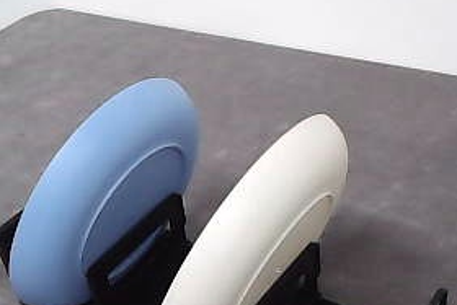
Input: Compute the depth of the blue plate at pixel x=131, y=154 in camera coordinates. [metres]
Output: 0.498 metres
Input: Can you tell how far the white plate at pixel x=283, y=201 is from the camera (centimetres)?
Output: 41.1 centimetres
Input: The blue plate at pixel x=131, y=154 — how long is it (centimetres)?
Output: 18.5 centimetres
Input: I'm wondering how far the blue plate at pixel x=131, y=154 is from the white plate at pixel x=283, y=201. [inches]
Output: 5.0 inches
